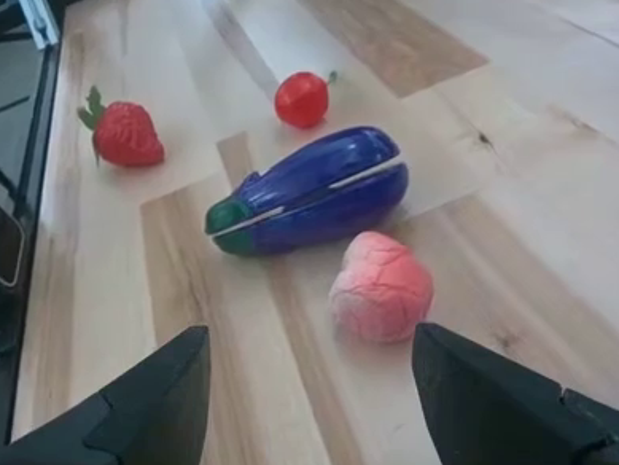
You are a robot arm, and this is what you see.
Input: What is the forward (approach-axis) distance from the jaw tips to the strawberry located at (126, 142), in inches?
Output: ~6 in.
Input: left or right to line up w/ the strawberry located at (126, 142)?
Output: Left.
